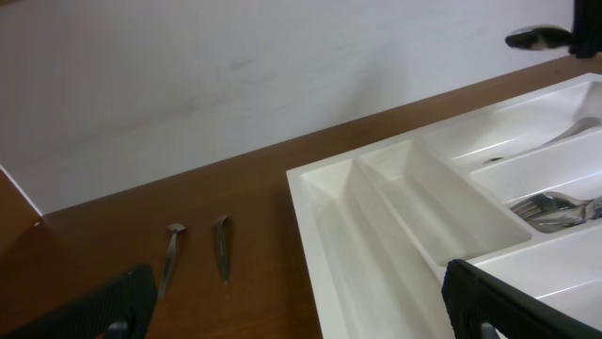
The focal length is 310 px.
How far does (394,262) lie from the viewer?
0.296 metres

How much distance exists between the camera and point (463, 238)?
0.302 metres

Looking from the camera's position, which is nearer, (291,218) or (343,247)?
(343,247)

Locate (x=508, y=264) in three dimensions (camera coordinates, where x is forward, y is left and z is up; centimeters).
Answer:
(22.3, -15.2, -6.9)

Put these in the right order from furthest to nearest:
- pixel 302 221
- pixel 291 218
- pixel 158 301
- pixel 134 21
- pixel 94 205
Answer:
1. pixel 94 205
2. pixel 134 21
3. pixel 291 218
4. pixel 158 301
5. pixel 302 221

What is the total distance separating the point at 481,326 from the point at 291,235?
30.3 cm

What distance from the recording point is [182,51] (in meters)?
0.531

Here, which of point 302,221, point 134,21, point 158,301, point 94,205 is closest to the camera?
point 302,221

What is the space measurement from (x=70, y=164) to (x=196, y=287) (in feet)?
1.486

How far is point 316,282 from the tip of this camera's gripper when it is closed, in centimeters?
15.2

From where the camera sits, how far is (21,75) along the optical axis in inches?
20.62

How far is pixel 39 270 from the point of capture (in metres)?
0.467

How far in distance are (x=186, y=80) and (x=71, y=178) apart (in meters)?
0.323

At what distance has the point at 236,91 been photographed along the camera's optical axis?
57.2 centimetres

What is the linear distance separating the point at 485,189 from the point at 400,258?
10.3cm

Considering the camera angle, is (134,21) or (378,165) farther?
(134,21)

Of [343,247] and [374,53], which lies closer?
[343,247]

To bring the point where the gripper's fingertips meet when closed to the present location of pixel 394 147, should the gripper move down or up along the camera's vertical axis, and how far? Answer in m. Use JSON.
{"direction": "up", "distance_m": 0.064}

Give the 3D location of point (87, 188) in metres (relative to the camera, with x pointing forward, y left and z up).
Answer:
(0.630, 0.446, -0.038)

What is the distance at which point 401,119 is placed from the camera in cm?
56.9

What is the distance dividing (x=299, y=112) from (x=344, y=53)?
0.138m

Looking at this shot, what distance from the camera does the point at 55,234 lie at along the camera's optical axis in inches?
22.06

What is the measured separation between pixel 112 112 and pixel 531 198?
0.657m

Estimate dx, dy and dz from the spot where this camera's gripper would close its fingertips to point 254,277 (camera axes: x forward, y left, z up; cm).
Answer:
(23.7, 5.1, -8.3)

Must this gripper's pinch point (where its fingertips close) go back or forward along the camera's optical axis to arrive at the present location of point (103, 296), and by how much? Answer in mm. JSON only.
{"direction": "back", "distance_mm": 23}

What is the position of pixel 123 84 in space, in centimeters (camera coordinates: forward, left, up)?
(54.6, 32.2, 15.5)

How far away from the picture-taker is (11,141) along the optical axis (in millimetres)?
572
